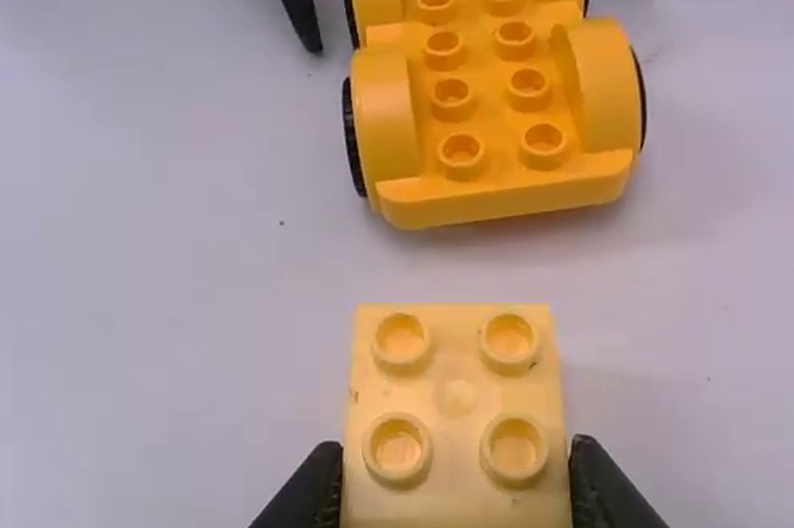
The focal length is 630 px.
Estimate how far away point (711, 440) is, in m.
0.112
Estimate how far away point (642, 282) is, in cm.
13.1
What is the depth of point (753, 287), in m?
0.128
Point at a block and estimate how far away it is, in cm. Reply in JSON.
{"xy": [492, 103], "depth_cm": 13.2}
